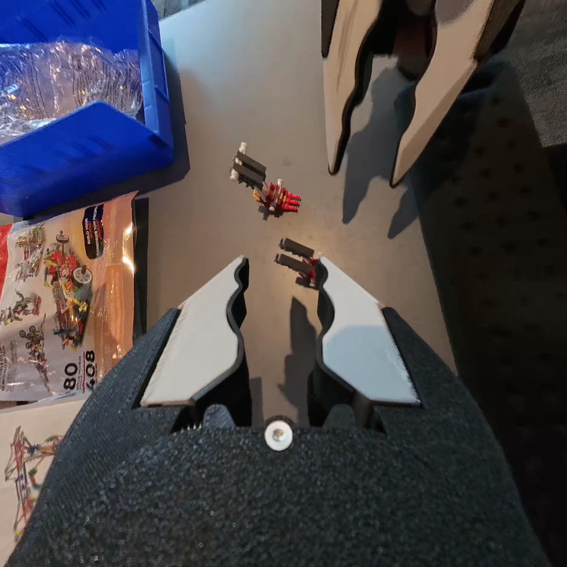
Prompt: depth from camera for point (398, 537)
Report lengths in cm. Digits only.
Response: 3.9

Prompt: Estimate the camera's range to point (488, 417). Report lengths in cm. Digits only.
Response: 17.8

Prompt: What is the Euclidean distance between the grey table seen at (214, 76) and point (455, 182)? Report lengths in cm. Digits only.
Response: 31.3

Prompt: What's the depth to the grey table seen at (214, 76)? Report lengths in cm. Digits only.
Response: 30.5

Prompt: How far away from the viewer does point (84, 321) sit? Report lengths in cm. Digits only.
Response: 29.3

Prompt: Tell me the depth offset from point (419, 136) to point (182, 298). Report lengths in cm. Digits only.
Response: 13.7

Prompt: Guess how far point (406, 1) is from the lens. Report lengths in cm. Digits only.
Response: 14.0

